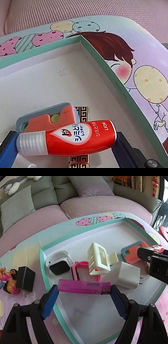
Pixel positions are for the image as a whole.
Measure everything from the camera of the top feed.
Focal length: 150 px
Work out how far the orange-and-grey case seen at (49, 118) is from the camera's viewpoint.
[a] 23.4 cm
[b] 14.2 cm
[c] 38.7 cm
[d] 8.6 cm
b
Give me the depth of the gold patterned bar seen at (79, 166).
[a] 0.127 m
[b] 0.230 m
a
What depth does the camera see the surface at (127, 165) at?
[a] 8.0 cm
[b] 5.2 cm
a
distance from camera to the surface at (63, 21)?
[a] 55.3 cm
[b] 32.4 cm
b
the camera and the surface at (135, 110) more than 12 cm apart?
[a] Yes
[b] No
a
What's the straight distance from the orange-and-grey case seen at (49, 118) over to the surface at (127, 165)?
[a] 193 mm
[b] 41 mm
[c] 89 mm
c
